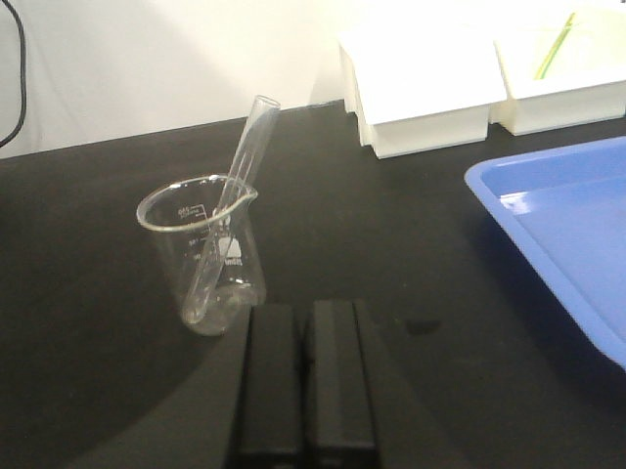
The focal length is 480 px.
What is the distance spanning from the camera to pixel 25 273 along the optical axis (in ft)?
1.586

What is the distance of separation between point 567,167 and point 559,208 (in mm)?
46

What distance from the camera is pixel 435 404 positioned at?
11.14 inches

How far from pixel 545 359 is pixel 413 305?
0.297 feet

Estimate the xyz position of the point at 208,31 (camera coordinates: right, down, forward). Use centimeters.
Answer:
(-14.5, -28.0, 74.7)

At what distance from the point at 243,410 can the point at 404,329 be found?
10.81 inches

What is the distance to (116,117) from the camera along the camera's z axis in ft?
2.631

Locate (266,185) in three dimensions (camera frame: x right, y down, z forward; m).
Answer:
(-0.043, -0.033, 0.563)

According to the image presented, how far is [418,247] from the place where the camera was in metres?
0.414

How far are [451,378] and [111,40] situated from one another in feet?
2.273

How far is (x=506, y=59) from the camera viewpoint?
1.746 ft

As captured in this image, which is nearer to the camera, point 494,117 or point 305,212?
point 305,212

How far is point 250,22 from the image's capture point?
29.30 inches

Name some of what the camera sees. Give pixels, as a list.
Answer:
- glass beaker (210, 278)

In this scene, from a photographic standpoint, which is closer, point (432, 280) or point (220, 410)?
point (220, 410)

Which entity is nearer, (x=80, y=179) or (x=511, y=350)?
(x=511, y=350)

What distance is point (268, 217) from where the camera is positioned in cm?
49.9

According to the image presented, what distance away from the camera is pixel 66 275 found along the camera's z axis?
47.0 centimetres
